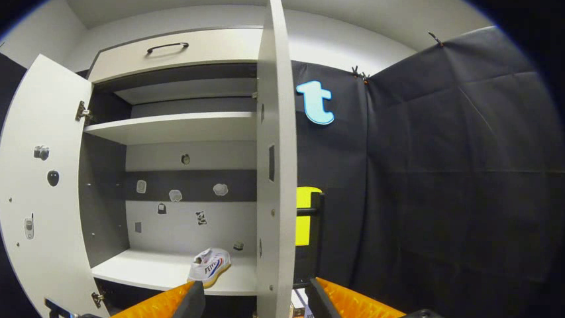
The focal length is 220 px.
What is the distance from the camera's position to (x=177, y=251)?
624mm

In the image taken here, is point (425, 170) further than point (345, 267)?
No

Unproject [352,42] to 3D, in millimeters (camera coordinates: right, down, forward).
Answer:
(566, -1041, 1369)

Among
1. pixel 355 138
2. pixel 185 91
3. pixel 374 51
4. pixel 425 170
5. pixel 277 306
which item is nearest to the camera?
pixel 277 306

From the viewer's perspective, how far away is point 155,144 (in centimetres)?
67.9

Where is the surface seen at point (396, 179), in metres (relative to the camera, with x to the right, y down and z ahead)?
(0.595, 0.100, 0.989)

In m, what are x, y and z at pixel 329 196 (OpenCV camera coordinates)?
(0.253, 0.218, 1.094)

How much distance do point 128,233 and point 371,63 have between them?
6.137 feet

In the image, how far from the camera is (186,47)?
0.455 metres

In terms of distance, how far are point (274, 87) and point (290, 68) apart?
2.9cm

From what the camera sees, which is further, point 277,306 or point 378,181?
point 378,181

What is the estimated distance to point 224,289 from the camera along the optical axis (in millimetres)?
383

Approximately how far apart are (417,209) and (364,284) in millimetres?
628

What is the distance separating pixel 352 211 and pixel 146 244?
1042 mm

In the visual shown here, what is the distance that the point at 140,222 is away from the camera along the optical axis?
2.023 feet

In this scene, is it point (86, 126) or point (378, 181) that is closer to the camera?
point (86, 126)

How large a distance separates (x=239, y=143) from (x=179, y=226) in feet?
1.298

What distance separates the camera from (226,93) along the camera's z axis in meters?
0.691

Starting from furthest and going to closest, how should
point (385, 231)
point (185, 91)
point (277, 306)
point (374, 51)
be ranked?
point (374, 51), point (385, 231), point (185, 91), point (277, 306)

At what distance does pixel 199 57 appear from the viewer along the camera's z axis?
1.493ft

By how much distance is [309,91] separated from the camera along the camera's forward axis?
1139mm

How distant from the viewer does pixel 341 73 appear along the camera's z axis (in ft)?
4.127

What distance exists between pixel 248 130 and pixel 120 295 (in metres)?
0.765
